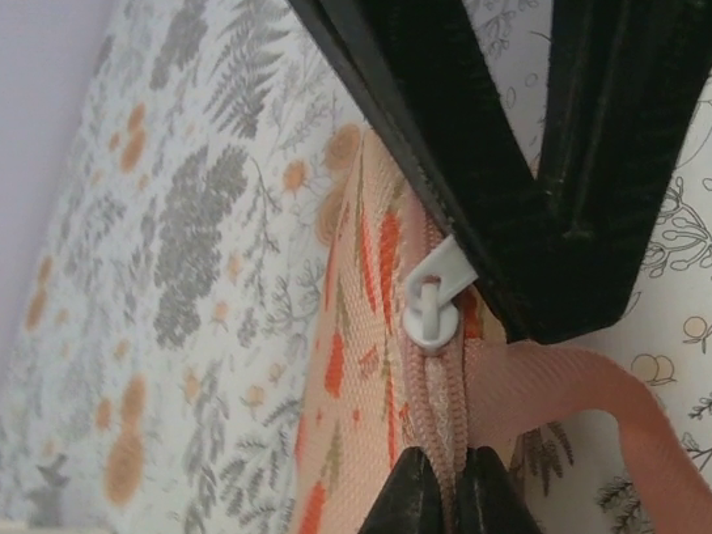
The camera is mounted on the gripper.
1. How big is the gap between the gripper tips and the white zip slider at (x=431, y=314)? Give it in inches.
1.2 inches
